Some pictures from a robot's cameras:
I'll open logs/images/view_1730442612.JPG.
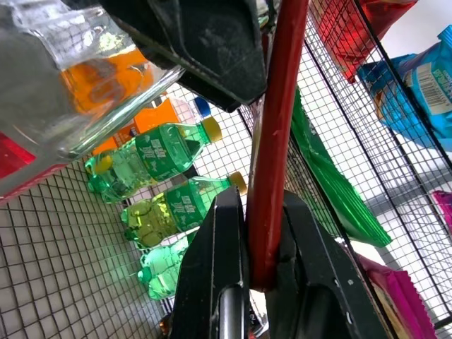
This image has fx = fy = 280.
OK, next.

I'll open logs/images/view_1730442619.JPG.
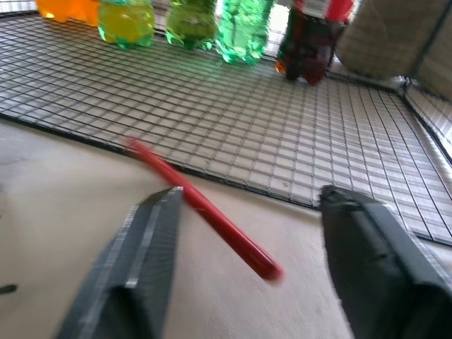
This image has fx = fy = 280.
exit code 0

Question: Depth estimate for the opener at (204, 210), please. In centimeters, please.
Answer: 13.4 centimeters

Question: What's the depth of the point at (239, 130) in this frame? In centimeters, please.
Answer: 20.9 centimeters

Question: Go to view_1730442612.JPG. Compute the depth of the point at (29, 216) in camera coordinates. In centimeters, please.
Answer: 19.9 centimeters

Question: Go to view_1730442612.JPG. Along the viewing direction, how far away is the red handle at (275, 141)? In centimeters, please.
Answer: 6.5 centimeters

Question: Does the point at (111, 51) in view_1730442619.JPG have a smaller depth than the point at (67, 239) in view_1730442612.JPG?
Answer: no

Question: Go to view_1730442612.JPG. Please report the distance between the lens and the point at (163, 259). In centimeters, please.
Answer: 32.6 centimeters

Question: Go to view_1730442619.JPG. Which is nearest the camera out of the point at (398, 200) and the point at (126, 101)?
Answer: the point at (398, 200)

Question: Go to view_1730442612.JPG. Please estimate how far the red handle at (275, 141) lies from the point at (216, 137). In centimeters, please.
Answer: 26.4 centimeters

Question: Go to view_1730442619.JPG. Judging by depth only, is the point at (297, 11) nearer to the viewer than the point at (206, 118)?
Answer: no

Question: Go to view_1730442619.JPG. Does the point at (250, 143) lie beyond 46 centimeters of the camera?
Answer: no

